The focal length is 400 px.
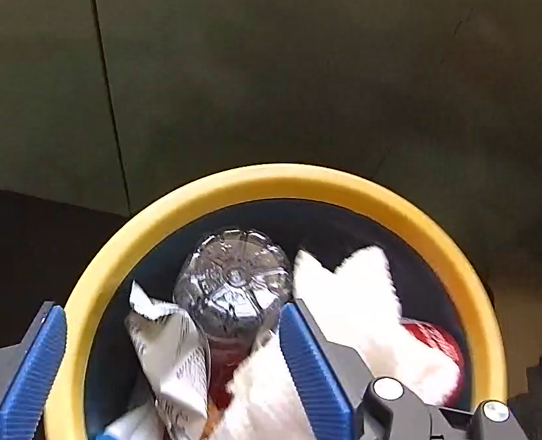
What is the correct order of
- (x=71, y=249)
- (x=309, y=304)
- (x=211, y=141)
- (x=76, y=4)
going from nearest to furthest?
(x=309, y=304), (x=76, y=4), (x=211, y=141), (x=71, y=249)

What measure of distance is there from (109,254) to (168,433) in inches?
3.84

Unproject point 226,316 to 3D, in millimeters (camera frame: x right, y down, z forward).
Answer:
(-21, 47, 193)

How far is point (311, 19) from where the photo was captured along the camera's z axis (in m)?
0.39

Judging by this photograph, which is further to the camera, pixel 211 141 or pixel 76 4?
pixel 211 141

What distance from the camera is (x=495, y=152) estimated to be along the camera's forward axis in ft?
1.75

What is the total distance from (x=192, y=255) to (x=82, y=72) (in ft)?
1.31

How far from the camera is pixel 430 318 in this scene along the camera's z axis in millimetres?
233

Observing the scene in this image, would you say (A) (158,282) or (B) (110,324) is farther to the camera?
(A) (158,282)

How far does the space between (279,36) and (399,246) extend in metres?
0.29

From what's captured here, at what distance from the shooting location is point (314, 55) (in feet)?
1.42

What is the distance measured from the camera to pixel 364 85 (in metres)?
0.47

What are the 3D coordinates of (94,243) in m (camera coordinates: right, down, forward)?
(-0.372, 0.052, 0.797)

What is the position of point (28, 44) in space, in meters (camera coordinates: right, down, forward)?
(-0.304, -0.234, 0.420)

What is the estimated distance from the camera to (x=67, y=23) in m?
0.40

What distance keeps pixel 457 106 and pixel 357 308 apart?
17.42 inches

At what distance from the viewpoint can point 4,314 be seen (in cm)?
68.2

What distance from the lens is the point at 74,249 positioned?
0.78 m

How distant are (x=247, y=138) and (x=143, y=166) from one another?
19.8 cm

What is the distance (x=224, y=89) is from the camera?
1.605 ft

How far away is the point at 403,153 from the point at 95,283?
0.50 m

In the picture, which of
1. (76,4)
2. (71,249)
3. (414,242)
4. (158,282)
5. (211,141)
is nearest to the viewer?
(158,282)

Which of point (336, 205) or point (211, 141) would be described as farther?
point (211, 141)
